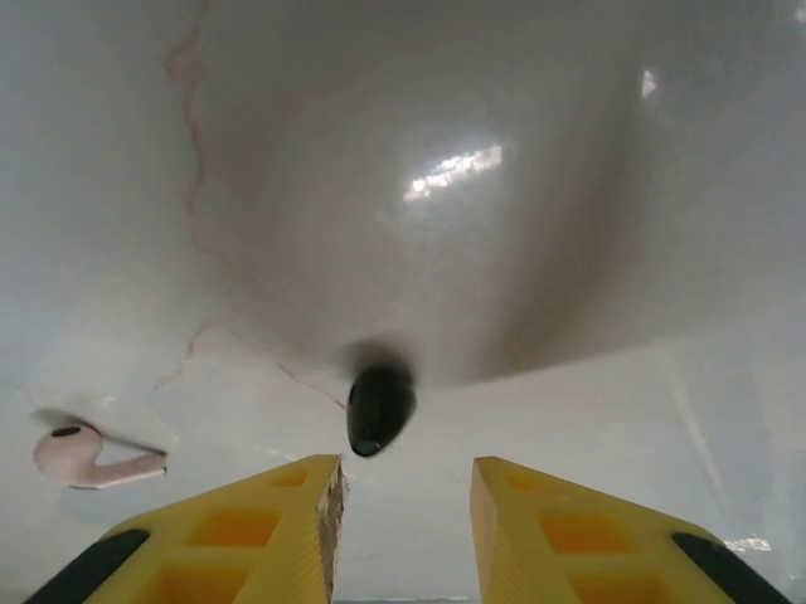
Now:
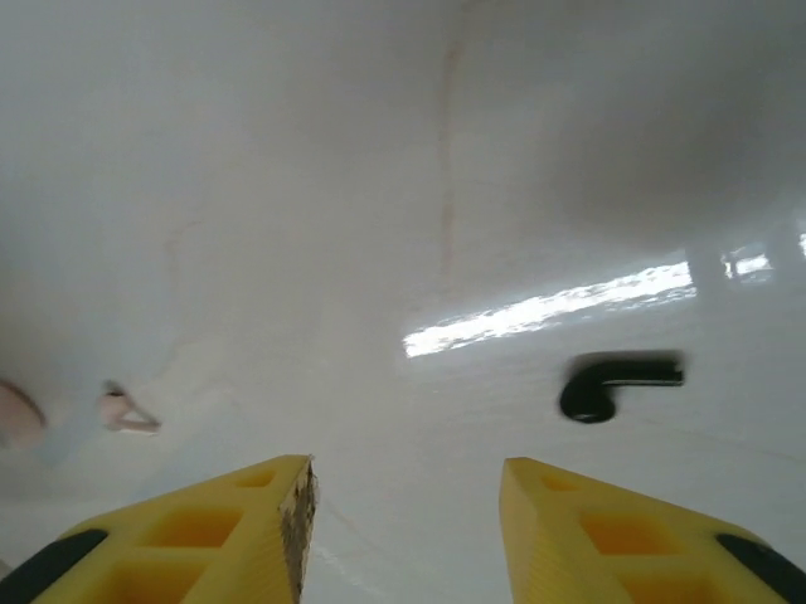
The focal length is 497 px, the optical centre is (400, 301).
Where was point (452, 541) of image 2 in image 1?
[715, 504]
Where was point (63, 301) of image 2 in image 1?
out of view
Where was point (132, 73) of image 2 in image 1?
out of view
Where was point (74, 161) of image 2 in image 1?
out of view
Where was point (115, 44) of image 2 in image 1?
out of view
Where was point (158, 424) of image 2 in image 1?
[160, 454]
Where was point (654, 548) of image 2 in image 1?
on the gripper
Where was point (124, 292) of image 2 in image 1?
[37, 235]
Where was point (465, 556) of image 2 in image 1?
[725, 516]
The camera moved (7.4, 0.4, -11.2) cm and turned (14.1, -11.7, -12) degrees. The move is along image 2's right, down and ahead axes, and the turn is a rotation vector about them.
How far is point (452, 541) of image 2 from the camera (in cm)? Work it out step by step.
Match in image 1: (715, 504)
Lens distortion: small
With the camera's turn undone = (715, 504) rotated by (-14.1, 11.7, 12) degrees = (876, 829)
Shift in x = 876 - 452 = 424 px
Pixels from centre = 876 - 400 = 476 px
Depth = (focal length * move right - pixels from centre * move ahead) / shift = (497 * 7.4 - 476 * (-11.2)) / 424 = (3677.8 - (-5331.2)) / 424 = 9009 / 424 = 21.2 cm
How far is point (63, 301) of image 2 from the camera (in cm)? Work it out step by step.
Match in image 1: out of view, so can't triangulate
Depth ≈ 22.5 cm
